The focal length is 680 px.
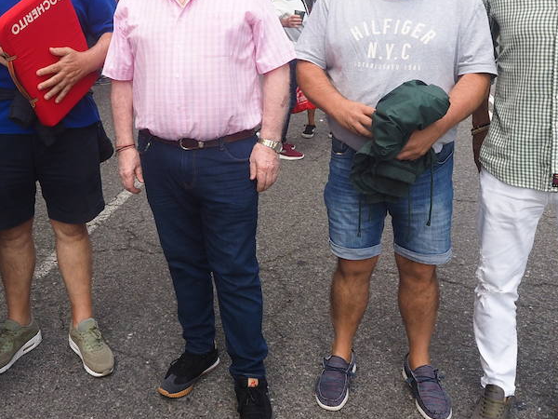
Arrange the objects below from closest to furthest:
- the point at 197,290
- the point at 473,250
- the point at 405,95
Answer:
the point at 405,95
the point at 197,290
the point at 473,250

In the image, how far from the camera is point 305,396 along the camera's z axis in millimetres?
2961

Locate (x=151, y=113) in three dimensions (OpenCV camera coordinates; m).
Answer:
(-0.48, -0.36, 2.48)

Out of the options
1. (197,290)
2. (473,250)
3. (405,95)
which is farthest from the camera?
(473,250)

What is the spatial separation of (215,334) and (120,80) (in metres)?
1.34

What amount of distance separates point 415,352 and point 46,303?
1911 mm

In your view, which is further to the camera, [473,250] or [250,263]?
[473,250]

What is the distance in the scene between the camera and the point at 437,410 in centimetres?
284

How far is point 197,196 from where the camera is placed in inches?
102

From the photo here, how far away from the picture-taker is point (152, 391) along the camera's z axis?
2.93m

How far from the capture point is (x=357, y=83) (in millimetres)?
2566

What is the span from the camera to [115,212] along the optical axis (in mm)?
5152

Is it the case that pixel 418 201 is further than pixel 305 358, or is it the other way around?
pixel 305 358

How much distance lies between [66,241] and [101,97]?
25.7 feet

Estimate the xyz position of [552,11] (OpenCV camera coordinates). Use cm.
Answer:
(94, -69, 244)

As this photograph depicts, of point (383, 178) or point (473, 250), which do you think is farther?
point (473, 250)

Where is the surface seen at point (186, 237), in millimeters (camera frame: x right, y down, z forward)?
(-375, 110, 2726)

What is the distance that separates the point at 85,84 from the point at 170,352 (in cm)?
131

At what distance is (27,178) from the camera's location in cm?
283

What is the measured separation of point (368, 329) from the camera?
3.55m

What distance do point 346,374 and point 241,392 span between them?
0.47 meters

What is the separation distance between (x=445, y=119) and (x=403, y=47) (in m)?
0.30

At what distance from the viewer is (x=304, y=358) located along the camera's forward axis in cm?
324
